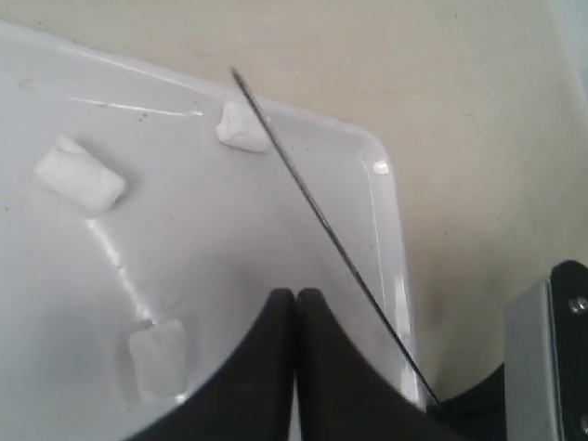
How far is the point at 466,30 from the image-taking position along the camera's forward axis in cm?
45.2

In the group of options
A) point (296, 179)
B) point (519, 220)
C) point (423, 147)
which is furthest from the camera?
point (519, 220)

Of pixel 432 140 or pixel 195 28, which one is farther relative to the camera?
pixel 432 140

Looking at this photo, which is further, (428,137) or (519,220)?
(519,220)

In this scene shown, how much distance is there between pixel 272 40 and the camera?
261 millimetres

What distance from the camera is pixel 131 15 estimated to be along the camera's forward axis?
202 millimetres

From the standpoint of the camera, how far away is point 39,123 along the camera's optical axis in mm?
167

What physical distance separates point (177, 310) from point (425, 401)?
0.573ft

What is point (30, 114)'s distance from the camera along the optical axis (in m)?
0.165

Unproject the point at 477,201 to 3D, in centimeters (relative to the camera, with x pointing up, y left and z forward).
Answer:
(1.7, -15.9, 39.9)

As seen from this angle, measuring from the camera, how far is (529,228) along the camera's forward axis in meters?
0.462

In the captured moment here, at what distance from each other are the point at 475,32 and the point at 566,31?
1.163ft

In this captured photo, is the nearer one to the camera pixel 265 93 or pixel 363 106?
pixel 265 93

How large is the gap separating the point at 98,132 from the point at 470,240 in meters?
0.300

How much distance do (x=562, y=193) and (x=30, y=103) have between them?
1.853 ft

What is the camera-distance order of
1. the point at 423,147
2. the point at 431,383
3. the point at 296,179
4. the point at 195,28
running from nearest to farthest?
the point at 195,28 < the point at 296,179 < the point at 431,383 < the point at 423,147

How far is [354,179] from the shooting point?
0.926 feet

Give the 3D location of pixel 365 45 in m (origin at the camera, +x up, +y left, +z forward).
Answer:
(0.126, -0.052, 0.326)

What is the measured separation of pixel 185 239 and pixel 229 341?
0.160 ft

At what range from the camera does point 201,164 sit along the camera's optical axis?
210 millimetres

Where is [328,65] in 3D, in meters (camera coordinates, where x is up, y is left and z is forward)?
(0.100, -0.022, 0.293)

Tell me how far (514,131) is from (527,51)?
0.484ft

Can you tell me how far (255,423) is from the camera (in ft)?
0.208
